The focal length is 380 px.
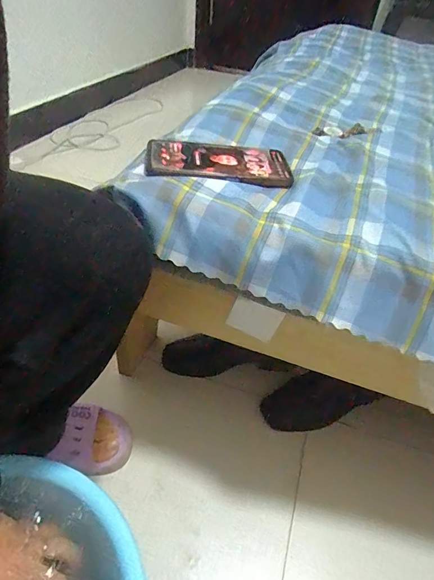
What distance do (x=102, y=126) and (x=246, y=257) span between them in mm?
1537

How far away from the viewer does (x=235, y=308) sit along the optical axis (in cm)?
48.2

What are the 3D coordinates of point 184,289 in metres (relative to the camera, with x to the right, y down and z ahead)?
(-0.045, 0.000, 0.522)

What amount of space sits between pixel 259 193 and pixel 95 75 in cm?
160.4

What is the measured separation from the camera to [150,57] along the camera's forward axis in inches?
66.69

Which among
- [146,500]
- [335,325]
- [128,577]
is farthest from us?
[146,500]

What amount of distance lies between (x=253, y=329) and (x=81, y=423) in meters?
0.310

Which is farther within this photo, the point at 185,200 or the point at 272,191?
the point at 272,191

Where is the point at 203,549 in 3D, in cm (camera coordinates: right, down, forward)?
(-1.9, 34.9, 51.7)

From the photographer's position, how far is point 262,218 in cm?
38.0

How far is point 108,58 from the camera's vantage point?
5.407 feet

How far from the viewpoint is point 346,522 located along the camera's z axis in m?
0.555

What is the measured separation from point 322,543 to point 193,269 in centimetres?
42.9

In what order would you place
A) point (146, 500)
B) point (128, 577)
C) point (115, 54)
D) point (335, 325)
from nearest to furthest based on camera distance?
point (335, 325)
point (128, 577)
point (146, 500)
point (115, 54)

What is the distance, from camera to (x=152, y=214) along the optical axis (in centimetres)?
37.7

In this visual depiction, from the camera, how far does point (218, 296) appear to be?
51.5 centimetres

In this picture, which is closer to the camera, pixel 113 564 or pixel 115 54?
pixel 113 564

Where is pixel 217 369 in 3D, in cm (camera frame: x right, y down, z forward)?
(0.1, 15.0, 72.7)

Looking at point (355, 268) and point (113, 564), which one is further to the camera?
point (113, 564)

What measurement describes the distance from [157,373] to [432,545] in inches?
19.42

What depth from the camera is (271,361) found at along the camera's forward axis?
0.718 metres

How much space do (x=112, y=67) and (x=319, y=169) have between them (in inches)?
61.81

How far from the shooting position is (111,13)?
1.465 m
